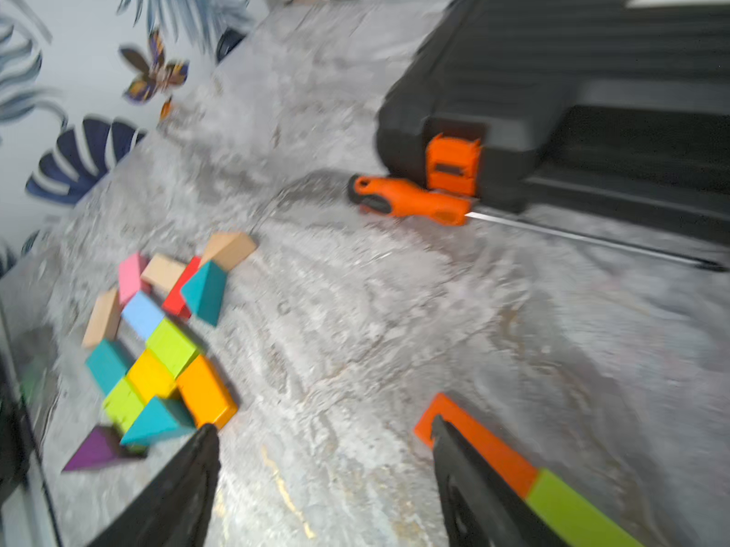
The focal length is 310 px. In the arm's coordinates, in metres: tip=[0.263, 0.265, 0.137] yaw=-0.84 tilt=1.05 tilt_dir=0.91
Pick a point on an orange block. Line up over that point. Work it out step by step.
Orange block: pixel (511, 465)
Spot straight below the gripper: (389, 459)
Error right in the image: about 0.068 m
Error up in the image: about -0.003 m
Image right, in the arm's axes = (cos(yaw), sin(yaw)) = (cos(-0.84), sin(-0.84)) = (0.667, -0.745)
Image up, in the arm's axes = (-sin(yaw), cos(yaw)) = (0.745, 0.667)
Move = error right * image right + error up * image up = 0.068 * (0.667, -0.745) + (-0.003) * (0.745, 0.667) = (0.043, -0.053) m
Goal = tip + move = (0.263, 0.265) + (0.043, -0.053) = (0.306, 0.212) m
Distance to move = sqrt(0.043^2 + (-0.053)^2) = 0.068 m
Already lined up (within 0.02 m)? 0.068 >= 0.02, so no
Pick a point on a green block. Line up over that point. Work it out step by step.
Green block: pixel (174, 349)
Spot straight below the gripper: (389, 459)
Error right in the image: about -0.189 m
Error up in the image: about 0.082 m
Image right, in the arm's axes = (cos(yaw), sin(yaw)) = (cos(-0.84), sin(-0.84)) = (0.667, -0.745)
Image up, in the arm's axes = (-sin(yaw), cos(yaw)) = (0.745, 0.667)
Move = error right * image right + error up * image up = -0.189 * (0.667, -0.745) + 0.082 * (0.745, 0.667) = (-0.065, 0.195) m
Goal = tip + move = (0.263, 0.265) + (-0.065, 0.195) = (0.198, 0.460) m
Distance to move = sqrt((-0.065)^2 + 0.195^2) = 0.206 m
Already lined up (within 0.02 m)? 0.206 >= 0.02, so no
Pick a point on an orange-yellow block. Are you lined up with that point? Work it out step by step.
Orange-yellow block: pixel (208, 400)
Spot straight below the gripper: (389, 459)
Error right in the image: about -0.140 m
Error up in the image: about 0.038 m
Image right, in the arm's axes = (cos(yaw), sin(yaw)) = (cos(-0.84), sin(-0.84)) = (0.667, -0.745)
Image up, in the arm's axes = (-sin(yaw), cos(yaw)) = (0.745, 0.667)
Move = error right * image right + error up * image up = -0.140 * (0.667, -0.745) + 0.038 * (0.745, 0.667) = (-0.065, 0.130) m
Goal = tip + move = (0.263, 0.265) + (-0.065, 0.130) = (0.198, 0.395) m
Distance to move = sqrt((-0.065)^2 + 0.130^2) = 0.145 m
Lined up (within 0.02 m)? 0.145 >= 0.02, so no
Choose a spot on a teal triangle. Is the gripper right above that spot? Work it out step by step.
Teal triangle: pixel (165, 422)
Spot straight below the gripper: (389, 459)
Error right in the image: about -0.166 m
Error up in the image: about 0.022 m
Image right, in the arm's axes = (cos(yaw), sin(yaw)) = (cos(-0.84), sin(-0.84)) = (0.667, -0.745)
Image up, in the arm's axes = (-sin(yaw), cos(yaw)) = (0.745, 0.667)
Move = error right * image right + error up * image up = -0.166 * (0.667, -0.745) + 0.022 * (0.745, 0.667) = (-0.094, 0.138) m
Goal = tip + move = (0.263, 0.265) + (-0.094, 0.138) = (0.169, 0.403) m
Distance to move = sqrt((-0.094)^2 + 0.138^2) = 0.167 m
Lined up (within 0.02 m)? 0.167 >= 0.02, so no
